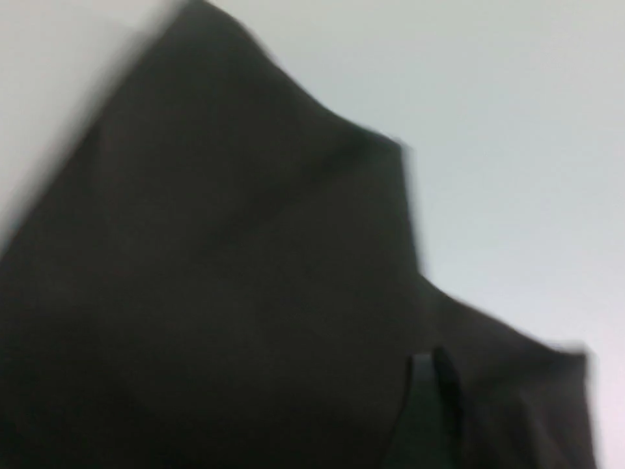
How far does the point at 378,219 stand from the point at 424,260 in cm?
2.8

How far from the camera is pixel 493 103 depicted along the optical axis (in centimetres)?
27.9

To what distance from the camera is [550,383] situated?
250 mm

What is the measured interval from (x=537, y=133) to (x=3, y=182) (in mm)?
240

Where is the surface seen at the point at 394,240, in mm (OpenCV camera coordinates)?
(37, 2, 263)

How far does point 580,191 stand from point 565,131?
0.030m

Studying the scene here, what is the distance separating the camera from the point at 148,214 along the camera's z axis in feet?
0.865

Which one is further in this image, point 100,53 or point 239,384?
point 100,53

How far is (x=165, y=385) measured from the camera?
0.804 ft

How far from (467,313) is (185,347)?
0.397ft

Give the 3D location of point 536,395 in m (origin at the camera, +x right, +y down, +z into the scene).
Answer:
(0.097, 0.070, 0.248)

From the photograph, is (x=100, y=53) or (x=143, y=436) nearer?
(x=143, y=436)

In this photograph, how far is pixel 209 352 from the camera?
0.816 ft

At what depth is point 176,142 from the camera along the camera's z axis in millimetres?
272

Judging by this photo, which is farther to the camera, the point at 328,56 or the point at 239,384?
the point at 328,56

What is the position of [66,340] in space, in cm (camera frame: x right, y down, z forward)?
(-9.9, 4.3, 24.9)

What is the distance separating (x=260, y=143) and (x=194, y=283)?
2.73 inches

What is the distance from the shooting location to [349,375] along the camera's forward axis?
248mm

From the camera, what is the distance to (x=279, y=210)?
265 mm

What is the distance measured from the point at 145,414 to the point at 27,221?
9.5cm

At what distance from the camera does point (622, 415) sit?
0.248 m
